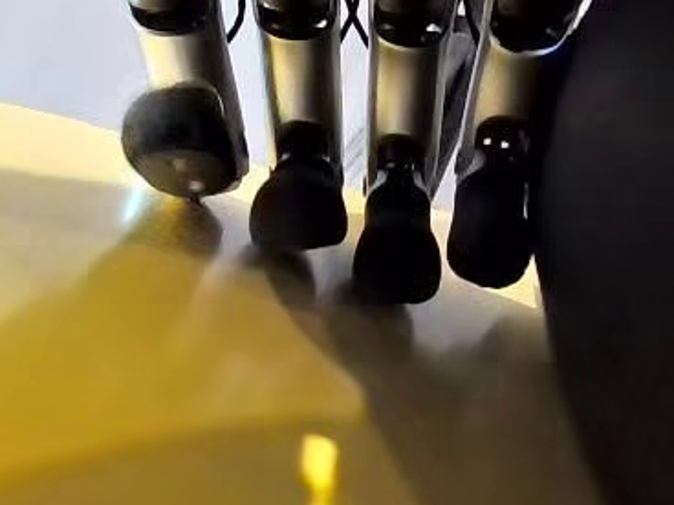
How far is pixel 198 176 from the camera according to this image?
0.11 meters

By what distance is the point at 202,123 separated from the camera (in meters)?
0.10

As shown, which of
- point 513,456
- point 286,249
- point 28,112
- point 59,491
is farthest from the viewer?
point 28,112

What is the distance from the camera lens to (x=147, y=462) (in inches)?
2.63

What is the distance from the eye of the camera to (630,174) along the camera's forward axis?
0.08 meters

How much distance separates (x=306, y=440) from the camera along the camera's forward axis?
0.249 ft

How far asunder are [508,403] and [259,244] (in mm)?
57

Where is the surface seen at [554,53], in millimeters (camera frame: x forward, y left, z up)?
(95, -35, 31)

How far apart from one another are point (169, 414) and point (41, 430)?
0.049 ft

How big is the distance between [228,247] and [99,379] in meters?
0.04

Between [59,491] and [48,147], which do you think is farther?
[48,147]

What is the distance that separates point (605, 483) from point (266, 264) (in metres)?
0.07

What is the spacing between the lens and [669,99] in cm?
7.2

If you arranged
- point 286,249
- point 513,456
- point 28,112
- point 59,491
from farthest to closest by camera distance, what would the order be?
point 28,112 → point 286,249 → point 513,456 → point 59,491

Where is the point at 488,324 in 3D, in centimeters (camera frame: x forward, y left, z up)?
(11.7, -3.1, -1.5)

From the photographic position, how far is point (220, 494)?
0.214ft

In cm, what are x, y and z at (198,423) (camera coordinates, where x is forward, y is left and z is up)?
(7.4, 1.8, -2.3)

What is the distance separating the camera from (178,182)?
0.358ft

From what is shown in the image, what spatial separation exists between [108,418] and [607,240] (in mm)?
72

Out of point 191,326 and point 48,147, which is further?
point 48,147

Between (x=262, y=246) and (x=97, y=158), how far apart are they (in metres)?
0.05

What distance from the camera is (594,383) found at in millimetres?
83
